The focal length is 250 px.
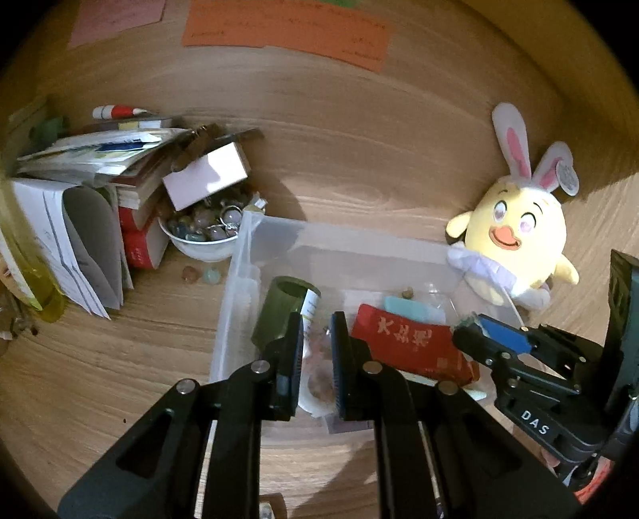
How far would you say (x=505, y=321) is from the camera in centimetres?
19.0

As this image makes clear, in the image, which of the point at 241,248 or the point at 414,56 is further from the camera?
the point at 414,56

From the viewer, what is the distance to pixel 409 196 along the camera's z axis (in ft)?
1.02

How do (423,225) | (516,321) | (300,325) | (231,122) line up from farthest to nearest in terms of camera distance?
(423,225) > (231,122) > (516,321) > (300,325)

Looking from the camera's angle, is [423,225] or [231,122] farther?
[423,225]

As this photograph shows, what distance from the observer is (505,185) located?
248 millimetres

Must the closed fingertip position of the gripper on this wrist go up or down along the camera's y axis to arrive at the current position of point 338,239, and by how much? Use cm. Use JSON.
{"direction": "up", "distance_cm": 5.0}

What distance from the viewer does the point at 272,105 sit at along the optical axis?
0.21 metres

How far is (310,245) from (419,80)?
223 millimetres

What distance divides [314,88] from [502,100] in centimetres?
25.8

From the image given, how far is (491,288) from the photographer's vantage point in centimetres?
22.1

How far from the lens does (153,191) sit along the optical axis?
172 mm

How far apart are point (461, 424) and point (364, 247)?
18.0cm

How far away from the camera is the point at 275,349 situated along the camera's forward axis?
0.09 m

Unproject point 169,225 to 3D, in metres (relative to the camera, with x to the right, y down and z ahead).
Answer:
(-0.135, -0.029, 0.191)

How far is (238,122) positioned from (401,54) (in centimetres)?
19.2

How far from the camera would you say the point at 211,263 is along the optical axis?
0.760 ft

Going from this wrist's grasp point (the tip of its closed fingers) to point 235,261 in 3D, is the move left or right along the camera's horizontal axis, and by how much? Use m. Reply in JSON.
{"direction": "left", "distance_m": 0.052}

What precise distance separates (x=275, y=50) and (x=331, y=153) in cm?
13.5

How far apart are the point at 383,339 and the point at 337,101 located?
0.791 feet

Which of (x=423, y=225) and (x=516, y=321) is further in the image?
(x=423, y=225)

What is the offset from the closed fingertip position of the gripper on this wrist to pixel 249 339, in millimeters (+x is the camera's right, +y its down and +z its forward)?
(-49, 23, 31)

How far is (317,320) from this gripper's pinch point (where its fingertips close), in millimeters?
92

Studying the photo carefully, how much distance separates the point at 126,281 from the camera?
0.18 metres

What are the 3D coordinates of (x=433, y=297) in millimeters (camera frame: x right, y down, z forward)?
(140, 49, 277)

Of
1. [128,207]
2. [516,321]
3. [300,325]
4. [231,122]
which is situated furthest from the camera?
[231,122]

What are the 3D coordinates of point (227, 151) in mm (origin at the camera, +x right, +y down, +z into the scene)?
(-75, -87, 178)
